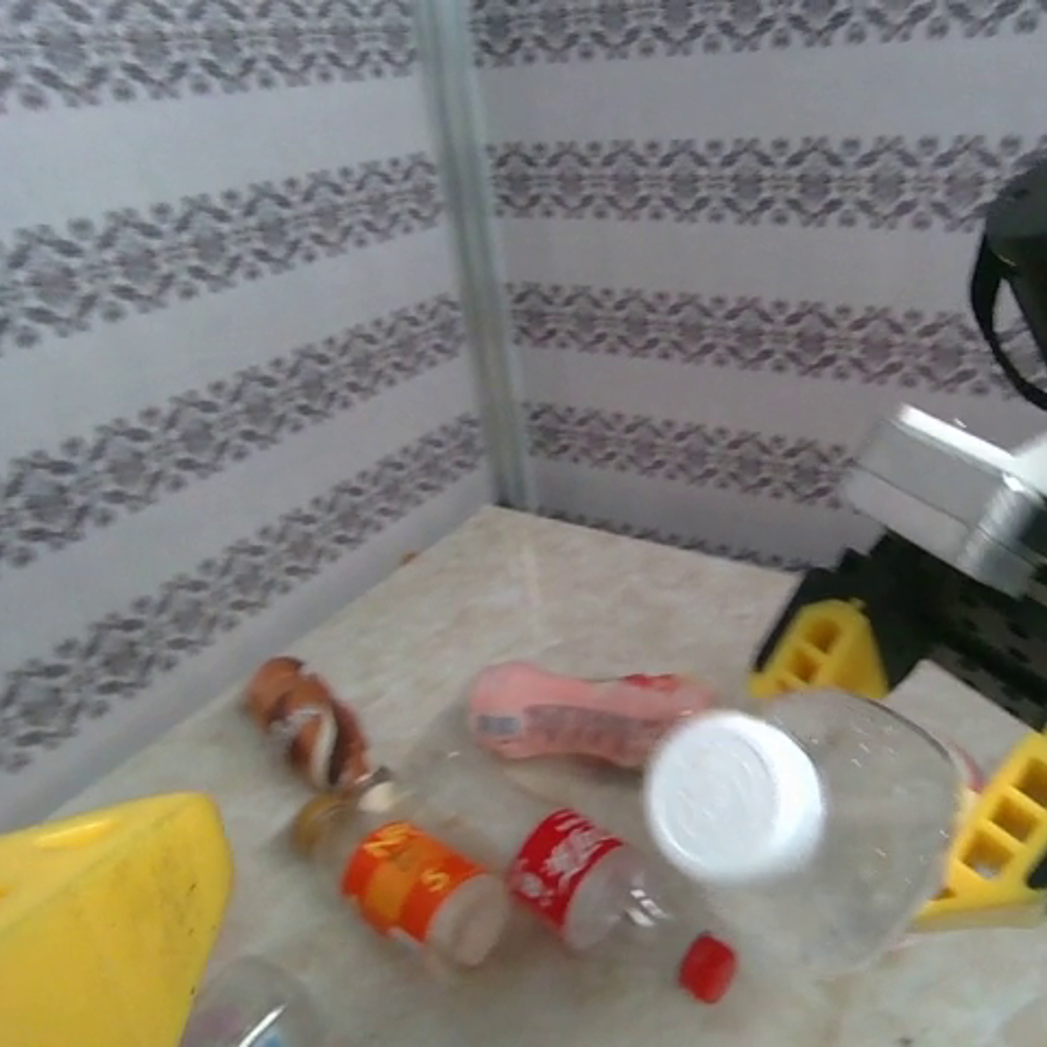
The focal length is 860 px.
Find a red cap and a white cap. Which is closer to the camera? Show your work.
Red cap: at (712, 965), depth: about 43.0 cm
White cap: at (731, 795), depth: about 15.6 cm
Depths: 15.6 < 43.0
Closer: white cap
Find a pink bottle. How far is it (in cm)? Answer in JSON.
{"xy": [526, 709], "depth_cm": 58.5}
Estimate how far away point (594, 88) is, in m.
0.752
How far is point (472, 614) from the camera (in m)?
0.789
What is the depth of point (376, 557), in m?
0.865
